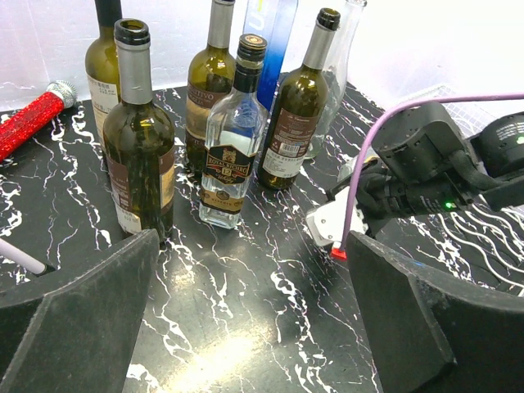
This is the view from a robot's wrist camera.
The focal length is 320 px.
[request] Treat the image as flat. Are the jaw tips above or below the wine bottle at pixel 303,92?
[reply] below
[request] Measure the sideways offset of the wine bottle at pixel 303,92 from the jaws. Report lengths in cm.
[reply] 6.7 cm right
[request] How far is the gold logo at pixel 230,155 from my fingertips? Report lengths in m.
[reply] about 0.256 m
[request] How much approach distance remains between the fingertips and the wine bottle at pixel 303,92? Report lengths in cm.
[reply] about 31.9 cm
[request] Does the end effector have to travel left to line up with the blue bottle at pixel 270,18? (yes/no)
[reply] no
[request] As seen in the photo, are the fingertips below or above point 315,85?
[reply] below
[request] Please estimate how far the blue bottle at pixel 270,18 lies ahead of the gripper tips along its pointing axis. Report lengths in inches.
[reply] about 17.2 in
